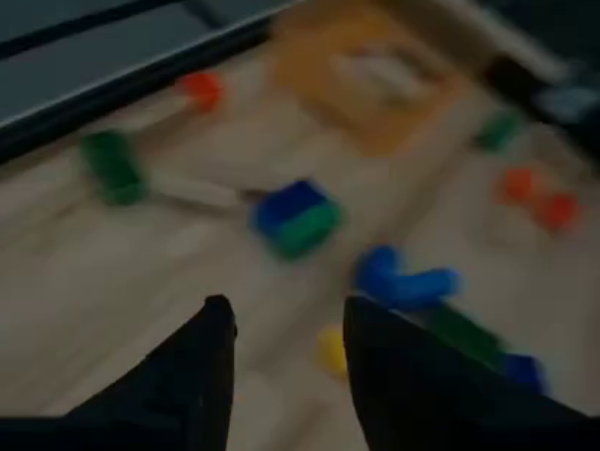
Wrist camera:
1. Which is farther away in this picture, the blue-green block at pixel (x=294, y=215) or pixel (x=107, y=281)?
The blue-green block at pixel (x=294, y=215).
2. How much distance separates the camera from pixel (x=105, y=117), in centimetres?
About 42.4 cm.
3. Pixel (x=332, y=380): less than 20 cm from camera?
Nope.
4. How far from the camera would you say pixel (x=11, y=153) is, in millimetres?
Maybe 364 mm.
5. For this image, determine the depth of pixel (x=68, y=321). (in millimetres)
Roughly 318 mm.
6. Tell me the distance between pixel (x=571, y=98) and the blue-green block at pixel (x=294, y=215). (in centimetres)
About 49.2 cm.
